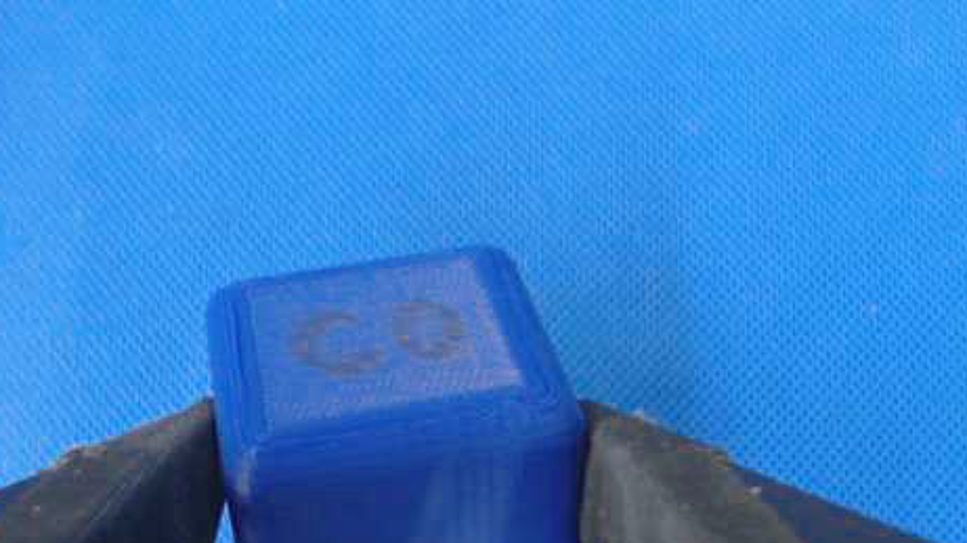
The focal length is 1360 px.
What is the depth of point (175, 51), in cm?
22.9
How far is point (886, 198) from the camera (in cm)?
22.0
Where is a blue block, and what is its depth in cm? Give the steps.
Location: (401, 426)
Endpoints: (227, 494), (584, 442)
Size in the image = √((584 − 227)² + (494 − 442)²) = 361 px
Real size ≈ 3.6 cm
Distance from the camera = focal length × real size / size in the image = 1360 × 3.6 / 361 = 13.6 cm
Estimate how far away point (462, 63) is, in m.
0.227
